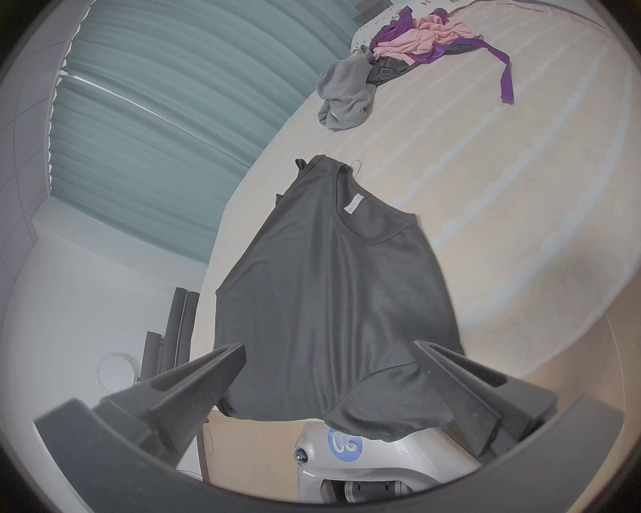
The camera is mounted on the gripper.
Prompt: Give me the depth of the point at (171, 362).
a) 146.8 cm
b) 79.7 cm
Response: a

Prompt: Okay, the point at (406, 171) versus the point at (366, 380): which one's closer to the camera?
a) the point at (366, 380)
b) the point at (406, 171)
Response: a

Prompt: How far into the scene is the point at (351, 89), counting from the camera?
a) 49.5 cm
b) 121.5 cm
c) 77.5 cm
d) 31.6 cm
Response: d

